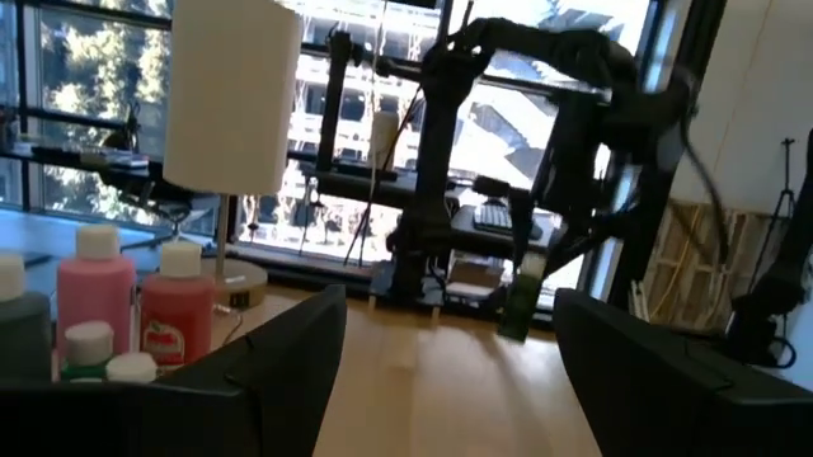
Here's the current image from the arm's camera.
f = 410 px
State which way the white cap at column 89, row 337 must move sideways for it to be horizontally centred in the photo. Right
To get to the white cap at column 89, row 337, must the small green bottle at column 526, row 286 move right or left in the picture? Left
If the white cap at column 89, row 337 were pushed to the small green bottle, would it move closer to the viewer or farther from the viewer? Farther
